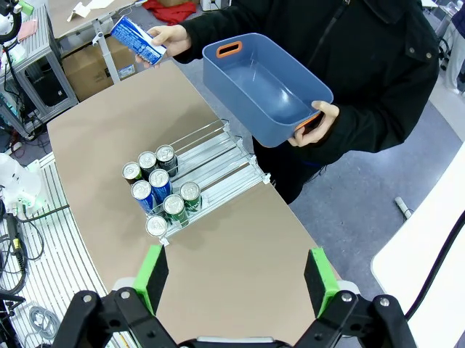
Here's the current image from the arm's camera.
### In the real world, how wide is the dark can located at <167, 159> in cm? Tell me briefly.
Close to 5 cm.

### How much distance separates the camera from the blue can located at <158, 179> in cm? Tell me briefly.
Roughly 64 cm.

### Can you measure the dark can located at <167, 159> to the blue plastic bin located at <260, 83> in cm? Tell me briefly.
Close to 32 cm.

